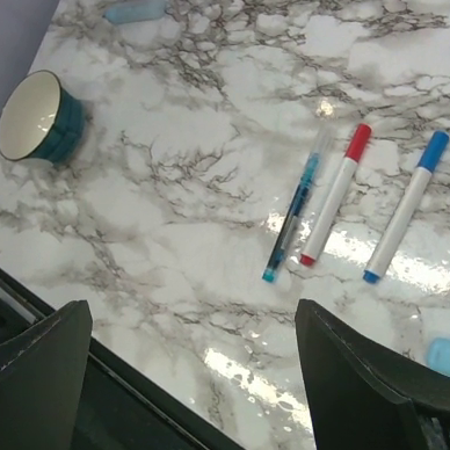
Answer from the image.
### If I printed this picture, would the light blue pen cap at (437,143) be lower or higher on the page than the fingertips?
higher

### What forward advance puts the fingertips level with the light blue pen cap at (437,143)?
195 mm

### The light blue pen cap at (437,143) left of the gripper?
no

